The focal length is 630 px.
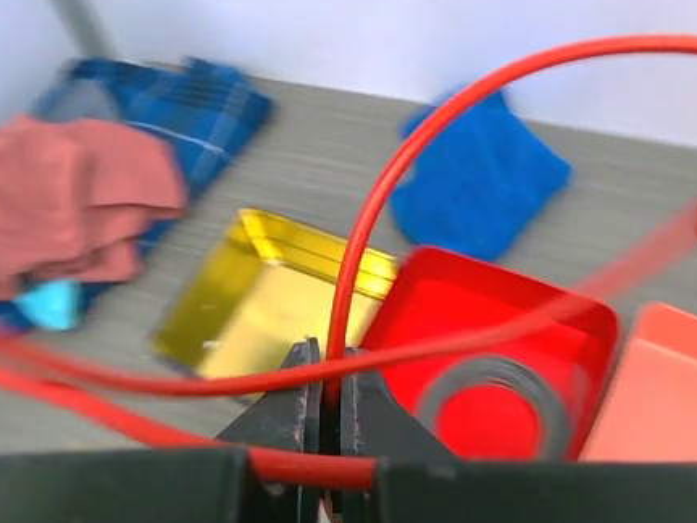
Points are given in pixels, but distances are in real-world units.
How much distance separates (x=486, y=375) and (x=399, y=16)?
37.1 cm

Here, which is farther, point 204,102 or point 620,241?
point 204,102

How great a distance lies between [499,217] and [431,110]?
168 mm

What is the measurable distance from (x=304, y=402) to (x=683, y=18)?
1.889ft

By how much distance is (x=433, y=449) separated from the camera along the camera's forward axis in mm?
84

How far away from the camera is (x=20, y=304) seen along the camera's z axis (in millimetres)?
616

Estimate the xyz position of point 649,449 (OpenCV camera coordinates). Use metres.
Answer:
(0.233, 0.146, 0.481)

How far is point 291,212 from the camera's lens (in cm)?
66.9

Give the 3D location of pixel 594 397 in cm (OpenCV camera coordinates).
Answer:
(19.4, 10.7, 49.2)

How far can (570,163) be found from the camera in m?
0.649

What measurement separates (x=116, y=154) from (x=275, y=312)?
22.6 cm

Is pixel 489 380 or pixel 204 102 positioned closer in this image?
pixel 489 380

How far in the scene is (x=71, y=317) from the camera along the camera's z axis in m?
0.604

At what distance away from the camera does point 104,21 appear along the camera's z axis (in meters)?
0.827

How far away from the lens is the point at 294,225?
23.40 inches

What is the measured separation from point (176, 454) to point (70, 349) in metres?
0.643

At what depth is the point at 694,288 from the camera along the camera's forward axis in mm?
553

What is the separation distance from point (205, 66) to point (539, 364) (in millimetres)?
521

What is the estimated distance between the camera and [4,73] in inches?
29.19

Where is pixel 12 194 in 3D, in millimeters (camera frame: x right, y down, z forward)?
(-316, -63, 592)

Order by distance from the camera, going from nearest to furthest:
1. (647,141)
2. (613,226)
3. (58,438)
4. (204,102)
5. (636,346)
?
(636,346) < (58,438) < (613,226) < (647,141) < (204,102)

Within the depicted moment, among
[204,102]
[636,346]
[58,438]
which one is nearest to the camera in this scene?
[636,346]
